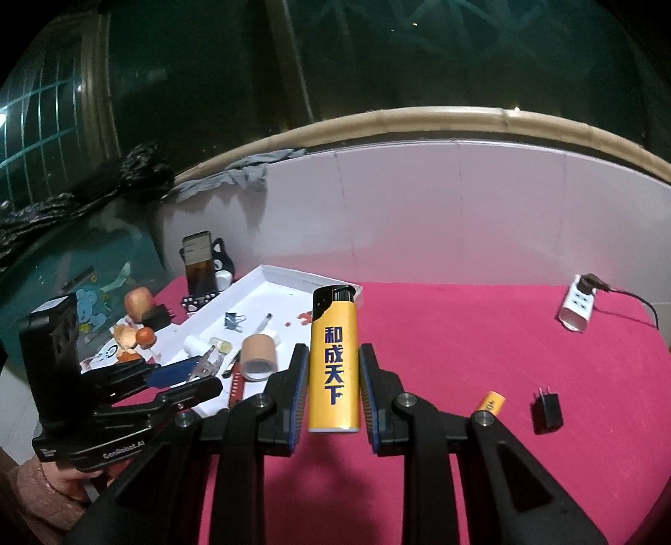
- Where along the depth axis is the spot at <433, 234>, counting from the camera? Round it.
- Close to 40 cm.
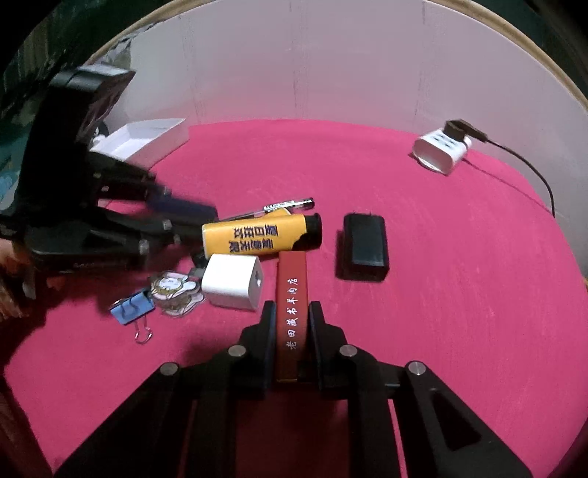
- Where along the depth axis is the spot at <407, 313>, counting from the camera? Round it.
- Close to 13 cm.
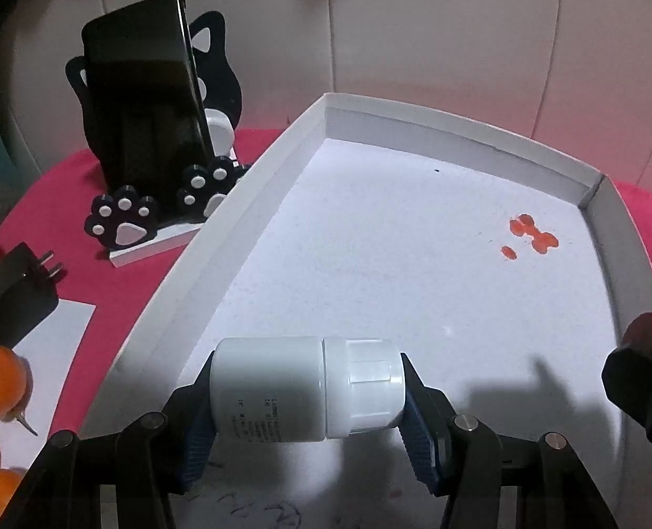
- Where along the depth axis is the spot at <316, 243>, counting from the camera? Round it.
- Close to 18 cm.
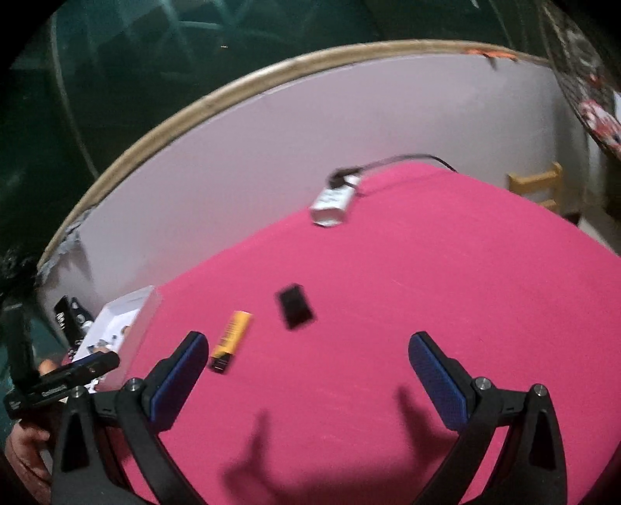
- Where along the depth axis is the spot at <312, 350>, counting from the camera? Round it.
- Close to 21 cm.
